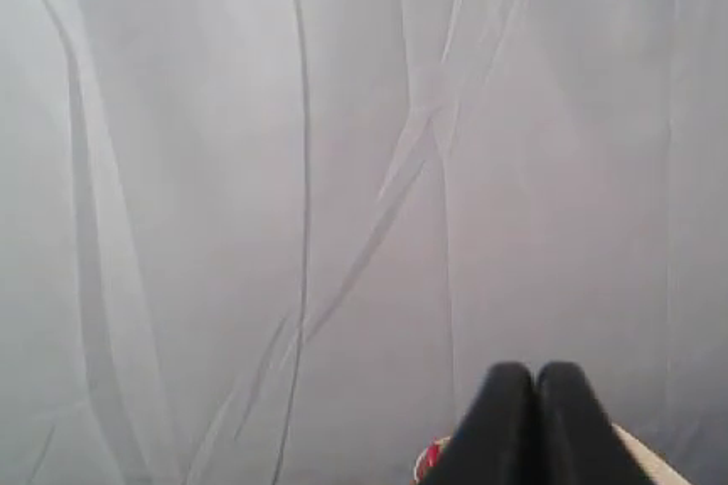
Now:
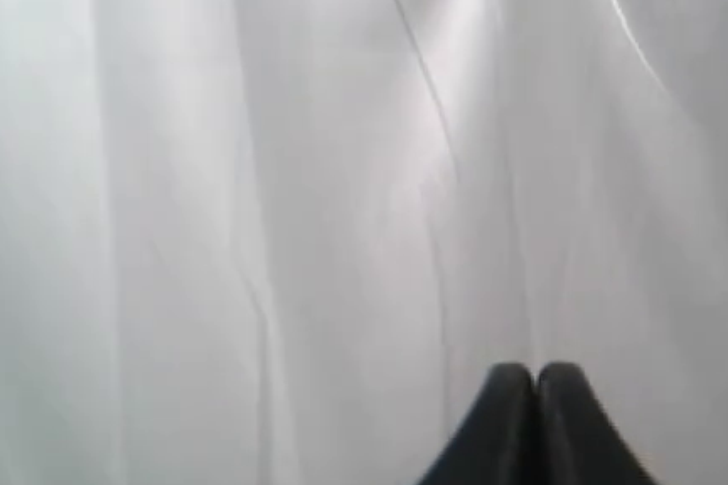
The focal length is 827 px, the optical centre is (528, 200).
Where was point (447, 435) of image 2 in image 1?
[310, 194]
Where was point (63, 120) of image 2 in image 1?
out of view
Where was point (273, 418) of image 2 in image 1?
[95, 166]
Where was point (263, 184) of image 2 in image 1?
out of view
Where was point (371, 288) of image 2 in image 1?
[212, 18]
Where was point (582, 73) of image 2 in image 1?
out of view
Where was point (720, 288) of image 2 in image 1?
[625, 47]
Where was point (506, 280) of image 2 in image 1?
[381, 21]
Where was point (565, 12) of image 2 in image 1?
out of view
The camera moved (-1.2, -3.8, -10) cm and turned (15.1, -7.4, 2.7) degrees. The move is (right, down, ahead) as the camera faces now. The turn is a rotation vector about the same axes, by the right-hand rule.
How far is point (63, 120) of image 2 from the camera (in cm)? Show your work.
In image 1: out of view, so can't triangulate
Depth by eye ≈ 72.3 cm
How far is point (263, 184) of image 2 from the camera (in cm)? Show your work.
In image 1: out of view, so can't triangulate
Depth by eye ≈ 76.6 cm
